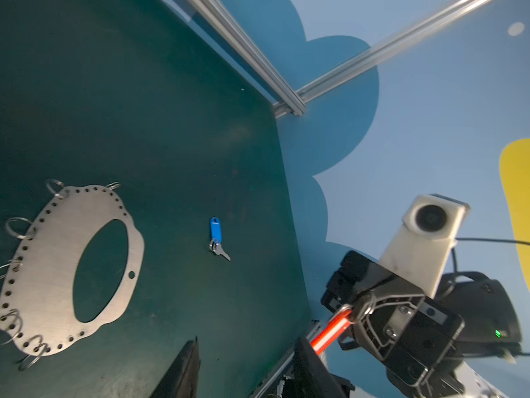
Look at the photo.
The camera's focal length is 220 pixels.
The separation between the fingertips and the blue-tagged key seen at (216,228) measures 13.0 in.
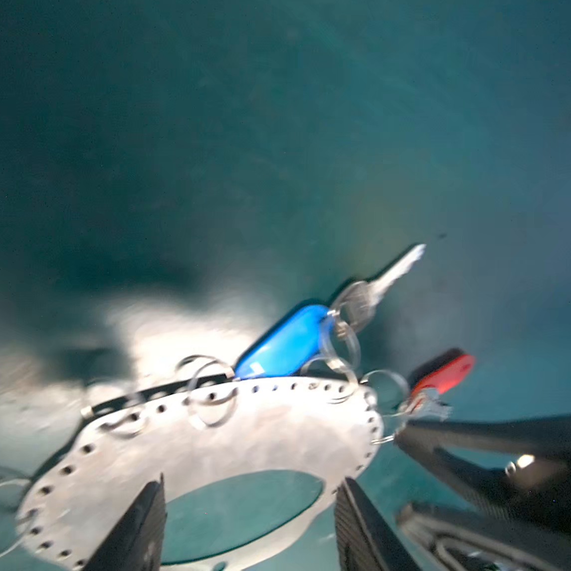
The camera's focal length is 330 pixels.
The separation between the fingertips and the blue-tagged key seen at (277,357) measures 2.2 in.
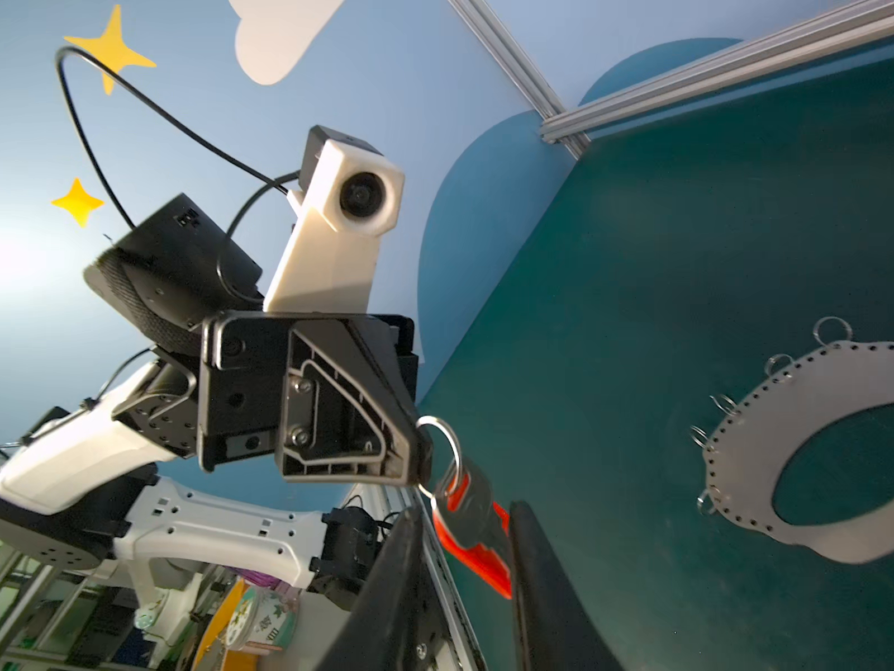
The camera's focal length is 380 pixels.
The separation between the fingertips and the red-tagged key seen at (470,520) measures 0.6 in.
